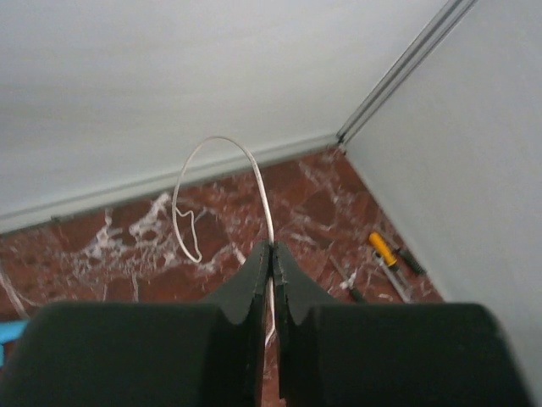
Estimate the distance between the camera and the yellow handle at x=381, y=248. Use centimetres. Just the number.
67

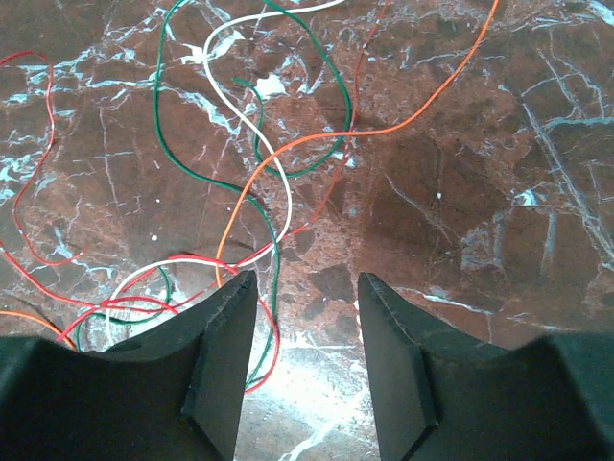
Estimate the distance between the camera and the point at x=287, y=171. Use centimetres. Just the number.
24

